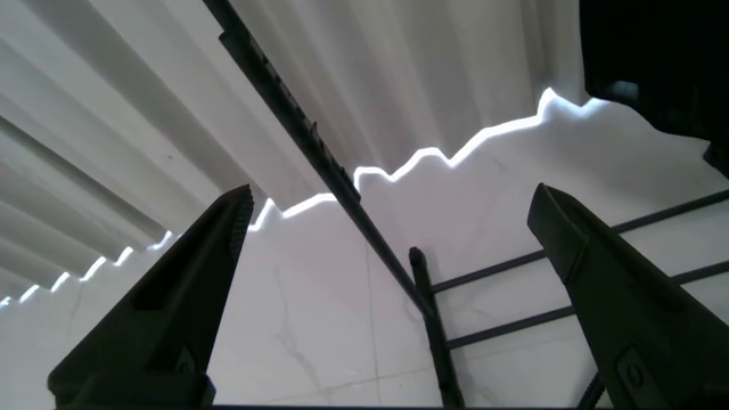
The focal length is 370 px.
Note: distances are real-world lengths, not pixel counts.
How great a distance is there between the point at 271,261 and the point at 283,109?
0.754 metres

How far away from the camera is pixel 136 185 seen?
110.0 cm

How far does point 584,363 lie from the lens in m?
0.679

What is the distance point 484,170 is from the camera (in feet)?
3.278

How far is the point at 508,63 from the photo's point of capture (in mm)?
852

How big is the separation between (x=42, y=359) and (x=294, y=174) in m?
1.068

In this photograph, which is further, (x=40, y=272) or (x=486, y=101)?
(x=40, y=272)

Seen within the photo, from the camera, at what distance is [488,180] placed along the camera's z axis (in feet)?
3.227

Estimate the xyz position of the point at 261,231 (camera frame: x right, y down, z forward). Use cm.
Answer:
(-31.4, 7.9, 118.4)

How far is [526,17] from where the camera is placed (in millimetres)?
802

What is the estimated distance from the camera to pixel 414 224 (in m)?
1.001

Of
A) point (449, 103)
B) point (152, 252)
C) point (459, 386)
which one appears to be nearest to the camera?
point (459, 386)

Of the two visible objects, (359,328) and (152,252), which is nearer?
(359,328)

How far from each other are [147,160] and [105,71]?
27.6 centimetres

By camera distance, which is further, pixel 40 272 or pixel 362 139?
pixel 40 272

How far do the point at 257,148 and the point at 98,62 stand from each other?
39.3 cm

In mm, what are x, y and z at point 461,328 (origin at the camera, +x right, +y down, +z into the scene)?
(223, 265, 805)

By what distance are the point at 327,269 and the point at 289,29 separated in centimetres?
60.0

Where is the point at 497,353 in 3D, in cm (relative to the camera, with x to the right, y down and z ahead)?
(27.8, 29.7, 74.4)

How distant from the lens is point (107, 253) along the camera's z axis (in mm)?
1364

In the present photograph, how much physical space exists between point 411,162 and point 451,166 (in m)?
0.116

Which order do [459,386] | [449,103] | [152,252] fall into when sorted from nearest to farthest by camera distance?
[459,386]
[449,103]
[152,252]

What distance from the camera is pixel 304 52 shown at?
0.831m
